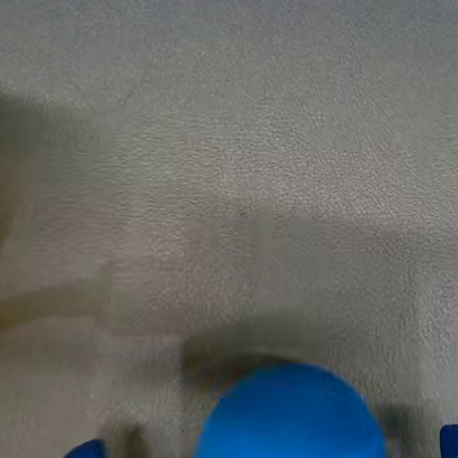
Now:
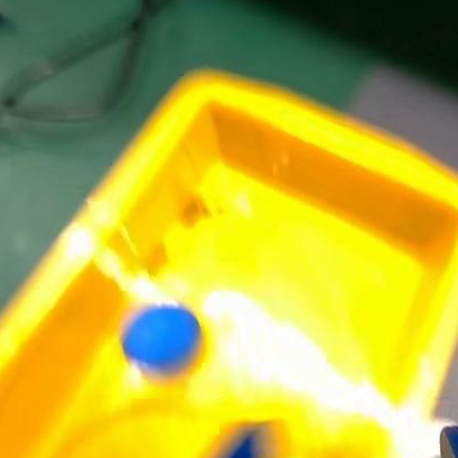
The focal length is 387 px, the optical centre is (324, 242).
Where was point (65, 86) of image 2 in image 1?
out of view
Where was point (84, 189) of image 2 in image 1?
out of view
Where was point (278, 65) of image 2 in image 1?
out of view
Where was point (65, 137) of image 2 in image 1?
out of view
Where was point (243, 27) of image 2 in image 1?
out of view
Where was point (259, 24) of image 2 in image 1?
out of view
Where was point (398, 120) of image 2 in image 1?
out of view
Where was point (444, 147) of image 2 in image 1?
out of view
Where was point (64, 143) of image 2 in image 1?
out of view
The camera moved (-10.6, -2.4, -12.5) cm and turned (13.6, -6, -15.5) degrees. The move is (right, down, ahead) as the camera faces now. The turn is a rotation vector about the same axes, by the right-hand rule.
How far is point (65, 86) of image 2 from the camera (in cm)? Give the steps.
Same point in image 1: out of view, so can't triangulate
Depth by eye ≈ 24.1 cm
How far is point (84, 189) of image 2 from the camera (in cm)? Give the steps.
Same point in image 1: out of view, so can't triangulate
Depth by eye ≈ 21.9 cm
